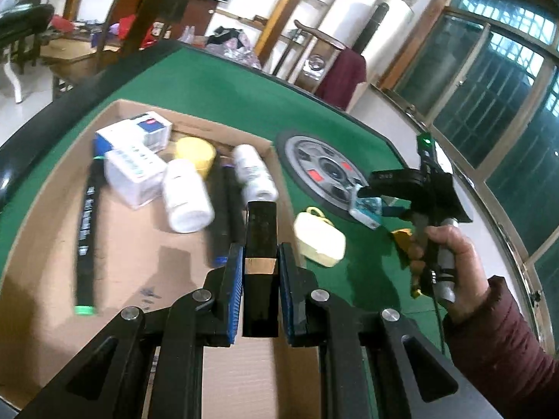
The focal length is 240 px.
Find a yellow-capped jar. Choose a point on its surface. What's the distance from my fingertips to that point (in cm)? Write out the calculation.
Where the fingertips would meet: at (257, 253), depth ≈ 13.1 cm
Yellow-capped jar: at (196, 155), depth ≈ 21.6 cm
Forward = object depth - fingertip depth = 21.6 - 13.1 = 8.5 cm
Right of the fingertips ≈ -5.8 cm
Down from the fingertips ≈ -6.9 cm
Distance = √(forward² + right² + down²) = √(8.5² + (-5.8)² + (-6.9)²) = 12.4 cm
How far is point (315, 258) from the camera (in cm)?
22.5
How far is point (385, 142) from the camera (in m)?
0.785
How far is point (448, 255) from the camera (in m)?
0.173
